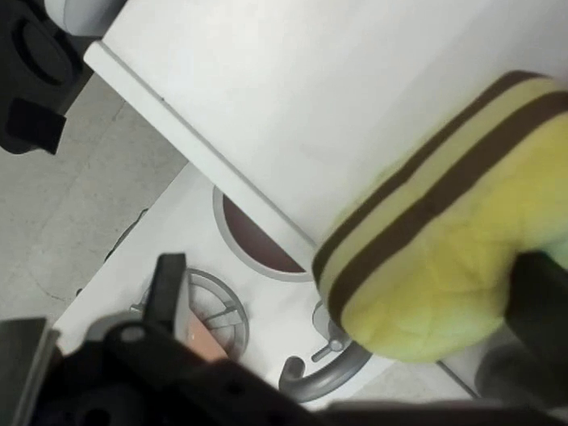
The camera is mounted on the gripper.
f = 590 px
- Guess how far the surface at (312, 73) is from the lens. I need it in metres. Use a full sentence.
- Along the camera's viewing axis, the surface at (312, 73) is 0.196 metres out.
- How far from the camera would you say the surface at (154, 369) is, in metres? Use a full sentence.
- Relative to the camera, the surface at (154, 369) sits at a depth of 0.100 metres.
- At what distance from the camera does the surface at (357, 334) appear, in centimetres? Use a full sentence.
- In camera coordinates, the surface at (357, 334) has a depth of 16.8 centimetres.
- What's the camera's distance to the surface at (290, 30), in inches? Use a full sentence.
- The estimated depth of the surface at (290, 30) from the camera is 7.7 inches.
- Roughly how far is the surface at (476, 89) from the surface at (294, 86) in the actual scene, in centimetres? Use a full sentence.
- Going straight from the surface at (476, 89) to the surface at (294, 86) covers 5.7 centimetres.
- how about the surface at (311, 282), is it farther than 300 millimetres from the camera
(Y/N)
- Y
